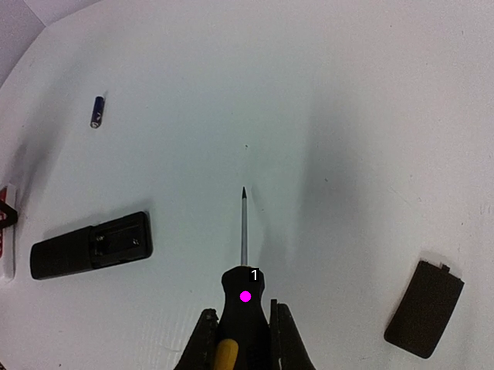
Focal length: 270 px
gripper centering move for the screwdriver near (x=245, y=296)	right by 0.1 in, up by 0.5 in
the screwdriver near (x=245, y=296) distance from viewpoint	3.6 in
